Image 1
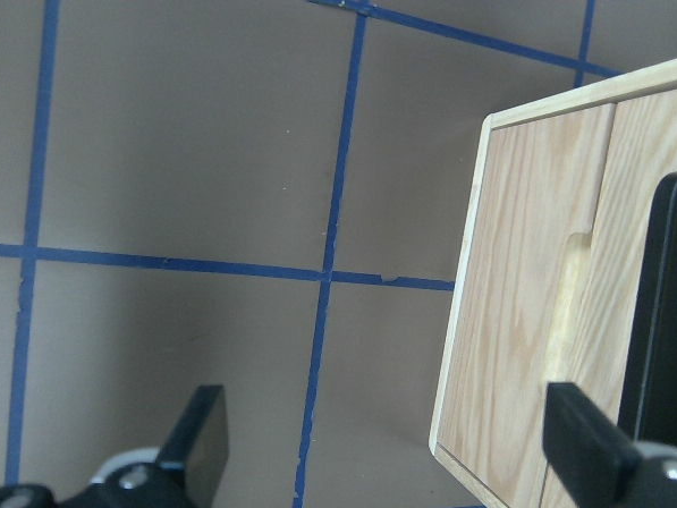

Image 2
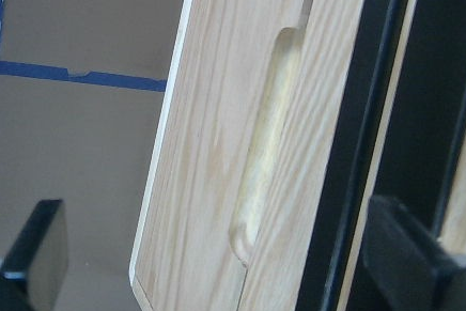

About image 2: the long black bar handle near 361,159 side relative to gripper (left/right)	right
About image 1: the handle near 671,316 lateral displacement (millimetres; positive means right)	+152
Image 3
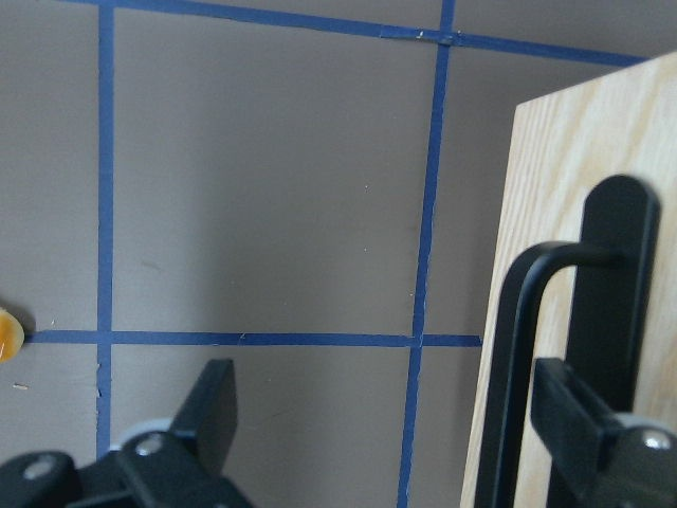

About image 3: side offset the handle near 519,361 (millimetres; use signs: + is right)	+38
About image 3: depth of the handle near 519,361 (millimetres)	140
